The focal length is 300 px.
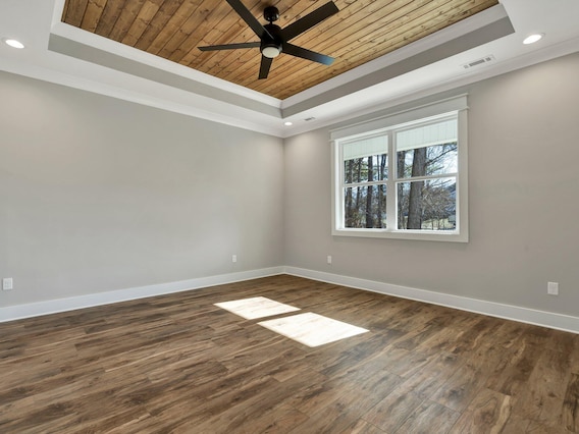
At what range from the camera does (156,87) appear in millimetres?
3841

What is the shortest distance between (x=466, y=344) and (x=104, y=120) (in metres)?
4.73

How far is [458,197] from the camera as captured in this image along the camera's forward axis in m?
3.80

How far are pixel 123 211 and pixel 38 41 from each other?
201cm

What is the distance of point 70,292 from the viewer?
3.55 m

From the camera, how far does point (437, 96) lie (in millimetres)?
3967

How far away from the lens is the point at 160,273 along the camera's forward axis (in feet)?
14.1

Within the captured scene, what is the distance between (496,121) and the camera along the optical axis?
3.51 m

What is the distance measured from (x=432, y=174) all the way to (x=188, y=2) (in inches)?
135

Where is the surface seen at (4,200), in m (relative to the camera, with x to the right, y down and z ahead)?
(-3.10, -0.18, 3.15)

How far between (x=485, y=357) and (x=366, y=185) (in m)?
2.92

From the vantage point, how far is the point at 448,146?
13.1 feet

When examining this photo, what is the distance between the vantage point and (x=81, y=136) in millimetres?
3634

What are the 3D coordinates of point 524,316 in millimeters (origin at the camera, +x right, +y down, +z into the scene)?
(2472, 1050, 3289)

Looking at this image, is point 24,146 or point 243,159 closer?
point 24,146

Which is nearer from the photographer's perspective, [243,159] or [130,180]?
[130,180]

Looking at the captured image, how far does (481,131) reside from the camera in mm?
3619

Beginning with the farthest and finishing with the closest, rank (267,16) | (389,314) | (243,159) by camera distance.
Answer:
1. (243,159)
2. (389,314)
3. (267,16)

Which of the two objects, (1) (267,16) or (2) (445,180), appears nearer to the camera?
(1) (267,16)

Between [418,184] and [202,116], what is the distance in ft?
11.2

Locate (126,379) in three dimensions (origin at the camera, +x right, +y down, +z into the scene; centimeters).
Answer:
(-114, 114, 206)

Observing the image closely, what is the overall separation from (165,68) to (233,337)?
11.0 feet

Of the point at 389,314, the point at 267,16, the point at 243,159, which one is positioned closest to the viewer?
the point at 267,16
